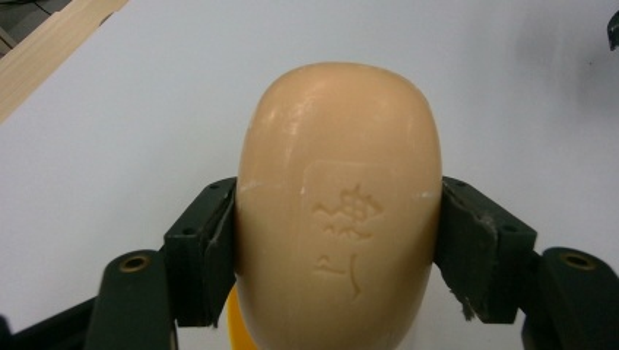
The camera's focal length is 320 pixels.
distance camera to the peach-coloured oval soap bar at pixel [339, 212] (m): 0.073
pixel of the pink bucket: not found
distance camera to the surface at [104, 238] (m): 0.204
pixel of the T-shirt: not in the image
